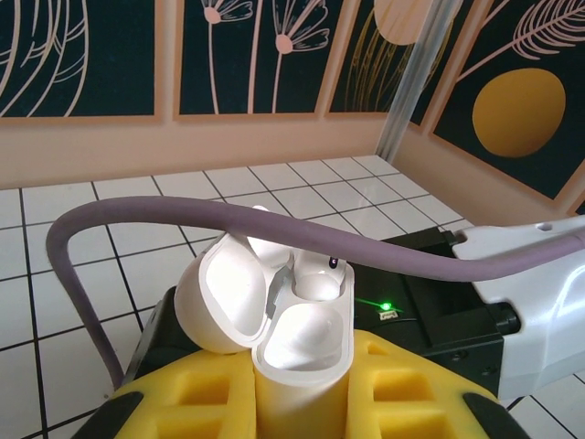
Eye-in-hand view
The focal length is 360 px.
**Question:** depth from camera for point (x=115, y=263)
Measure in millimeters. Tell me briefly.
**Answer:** In this image, the depth of point (x=115, y=263) is roughly 480 millimeters.

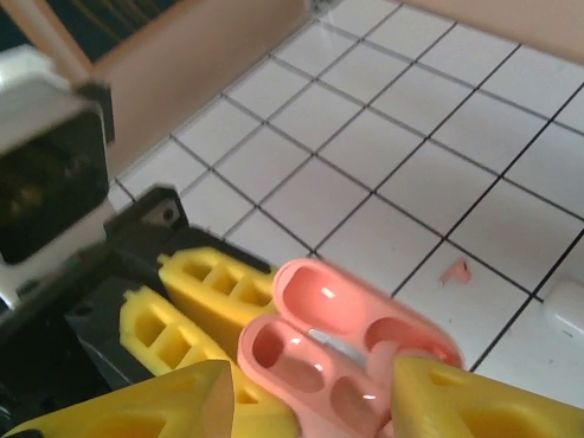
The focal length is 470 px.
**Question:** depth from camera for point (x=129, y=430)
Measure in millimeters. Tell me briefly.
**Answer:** In this image, the depth of point (x=129, y=430) is roughly 73 millimeters.

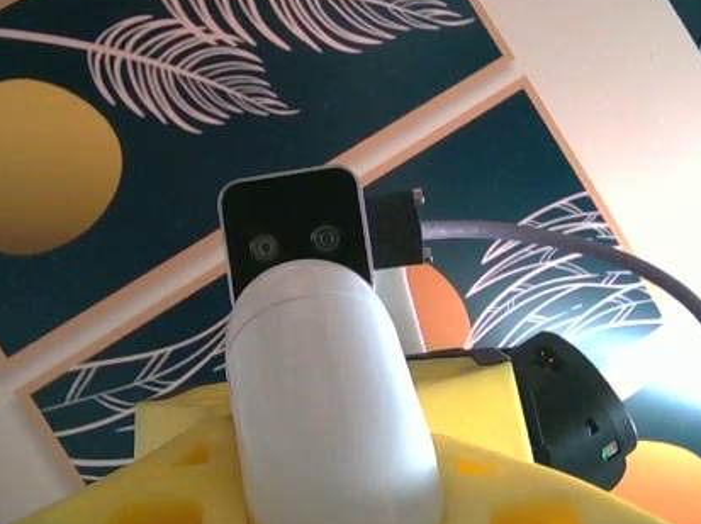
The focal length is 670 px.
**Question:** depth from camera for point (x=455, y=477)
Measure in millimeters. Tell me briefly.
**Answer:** In this image, the depth of point (x=455, y=477) is roughly 77 millimeters.

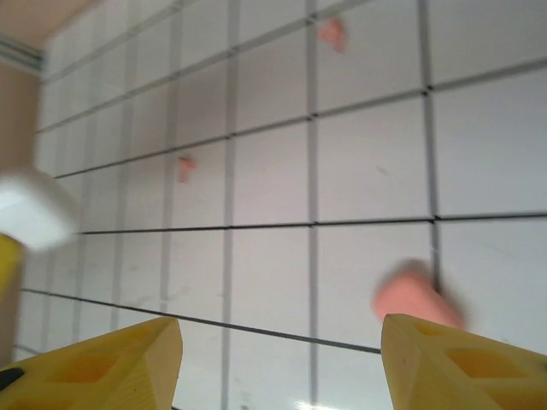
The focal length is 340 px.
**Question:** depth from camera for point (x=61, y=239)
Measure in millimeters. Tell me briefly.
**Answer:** In this image, the depth of point (x=61, y=239) is roughly 177 millimeters.

